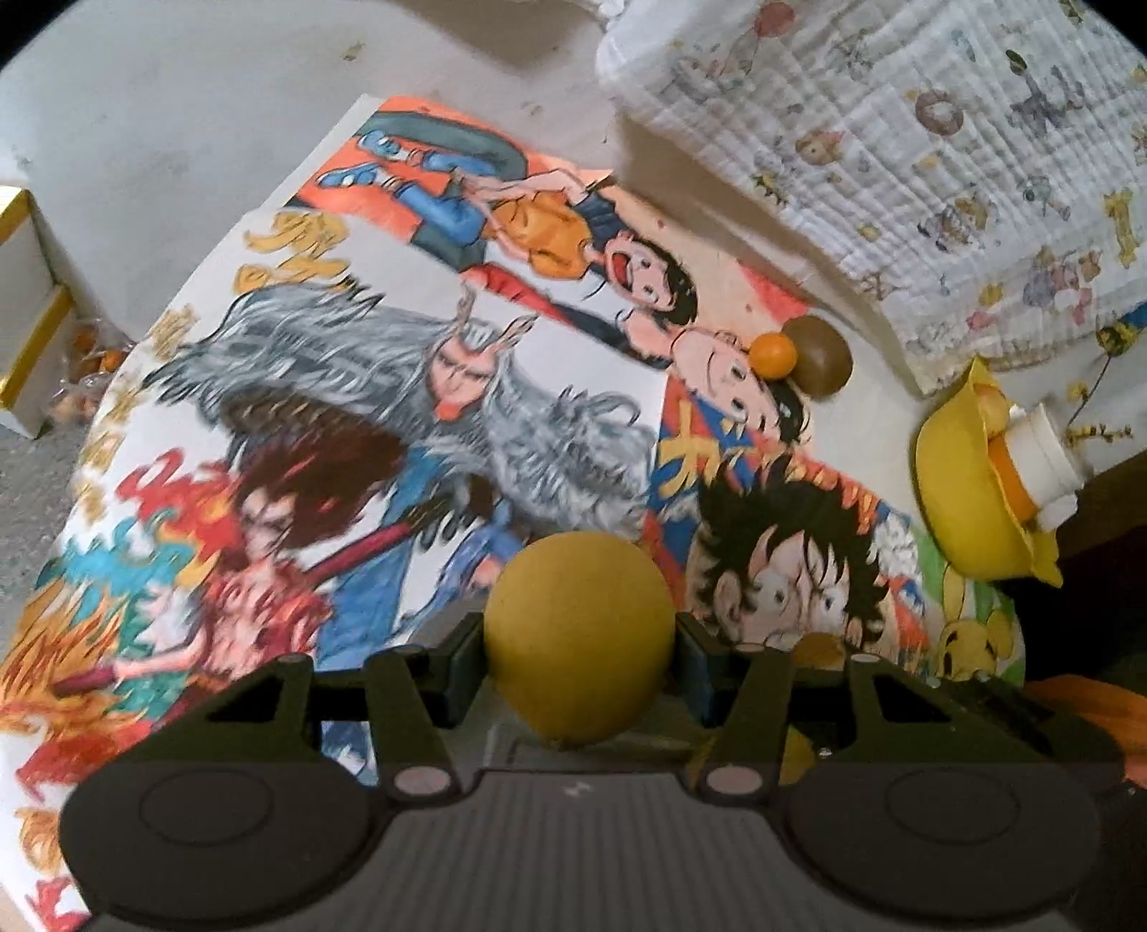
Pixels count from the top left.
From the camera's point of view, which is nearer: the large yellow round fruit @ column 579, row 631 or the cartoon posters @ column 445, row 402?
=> large yellow round fruit
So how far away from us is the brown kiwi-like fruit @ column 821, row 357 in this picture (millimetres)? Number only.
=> 350
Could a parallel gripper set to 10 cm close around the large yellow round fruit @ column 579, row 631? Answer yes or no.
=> Yes
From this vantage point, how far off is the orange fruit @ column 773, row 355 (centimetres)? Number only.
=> 34.0
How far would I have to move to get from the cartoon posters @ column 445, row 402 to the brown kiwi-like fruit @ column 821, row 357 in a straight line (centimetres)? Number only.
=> 27.2
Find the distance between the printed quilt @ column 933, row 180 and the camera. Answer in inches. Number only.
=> 10.0
